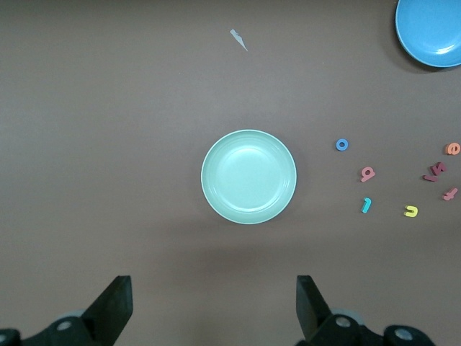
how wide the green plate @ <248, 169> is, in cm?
19.7

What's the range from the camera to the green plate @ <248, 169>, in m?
0.595

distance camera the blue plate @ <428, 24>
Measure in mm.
562

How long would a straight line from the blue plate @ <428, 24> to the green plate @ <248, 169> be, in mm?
466

